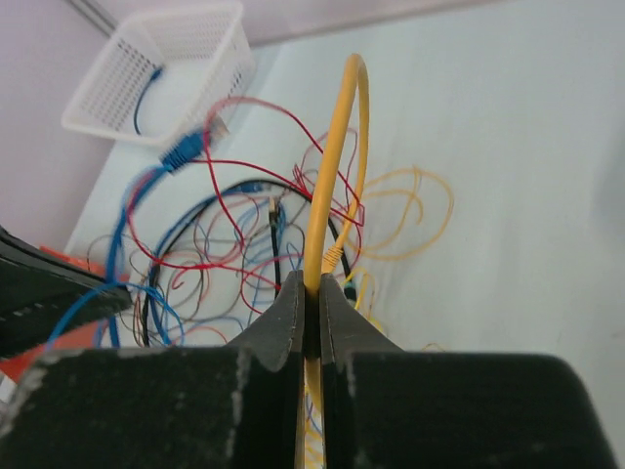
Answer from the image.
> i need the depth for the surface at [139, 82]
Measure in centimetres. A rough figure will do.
78 centimetres
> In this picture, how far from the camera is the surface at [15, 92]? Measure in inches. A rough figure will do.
26 inches
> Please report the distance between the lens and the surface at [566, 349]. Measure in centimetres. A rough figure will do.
32 centimetres
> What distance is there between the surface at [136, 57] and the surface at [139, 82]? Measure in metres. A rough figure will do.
0.05 metres
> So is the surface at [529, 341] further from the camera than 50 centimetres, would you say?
no
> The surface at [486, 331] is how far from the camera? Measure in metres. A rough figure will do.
0.35 metres
